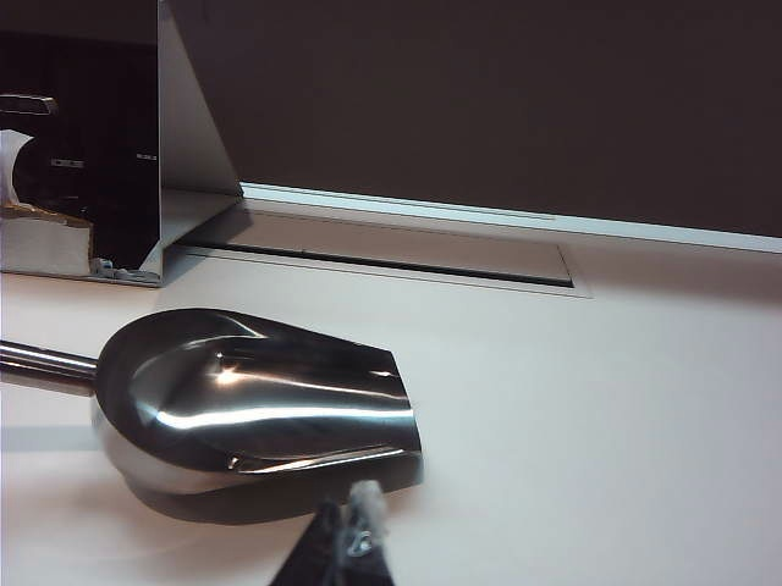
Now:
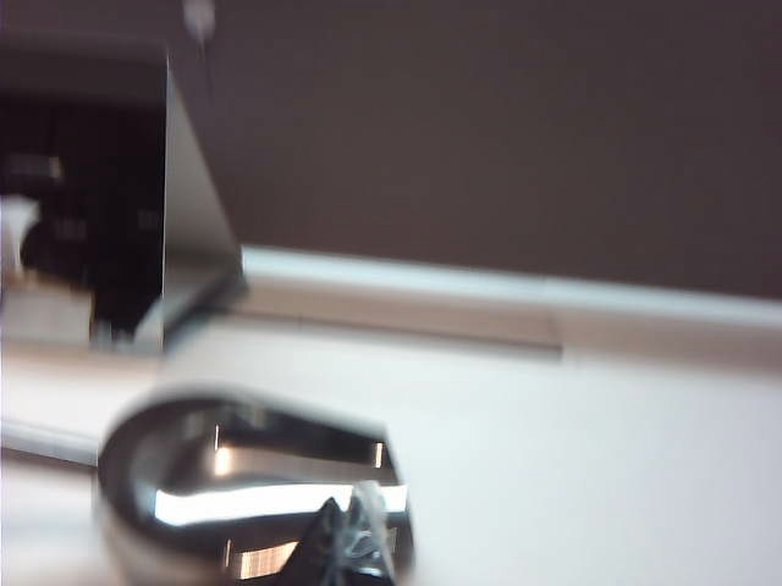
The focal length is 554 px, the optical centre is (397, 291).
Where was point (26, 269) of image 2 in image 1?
[21, 202]
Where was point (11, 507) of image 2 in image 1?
[12, 421]
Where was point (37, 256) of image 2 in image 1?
[32, 191]
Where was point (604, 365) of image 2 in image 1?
[613, 294]
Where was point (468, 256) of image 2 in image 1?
[474, 191]
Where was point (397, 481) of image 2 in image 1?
[403, 399]
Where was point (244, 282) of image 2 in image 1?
[245, 215]
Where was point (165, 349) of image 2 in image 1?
[165, 280]
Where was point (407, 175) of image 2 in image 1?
[410, 104]
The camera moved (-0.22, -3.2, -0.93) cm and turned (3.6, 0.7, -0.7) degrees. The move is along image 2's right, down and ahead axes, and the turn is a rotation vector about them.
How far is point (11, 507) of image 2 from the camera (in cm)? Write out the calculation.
In image 1: (12, 421)
Lens distortion: small
Corrected for the turn = (12, 421) rotated by (-3.6, -0.7, 0.7) degrees = (-7, 455)
Disparity in y = 455 - 507 = -52 px
Pixels from centre = 455 - 291 = 164 px
Depth = (focal length * move down - pixels from centre * move ahead) / disparity = (554 * (-3.2) - 164 * (-0.93)) / (-52) = (-1772.8 - (-152.52)) / (-52) = -1620.28 / (-52) = 31.2 cm
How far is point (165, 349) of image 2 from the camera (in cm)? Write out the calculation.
In image 1: (165, 280)
Lens distortion: small
Corrected for the turn = (165, 280) rotated by (-3.6, -0.7, 0.7) degrees = (157, 312)
Disparity in y = 312 - 349 = -37 px
Pixels from centre = 312 - 291 = 21 px
Depth = (focal length * move down - pixels from centre * move ahead) / disparity = (554 * (-3.2) - 21 * (-0.93)) / (-37) = (-1772.8 - (-19.53)) / (-37) = -1753.27 / (-37) = 47.4 cm
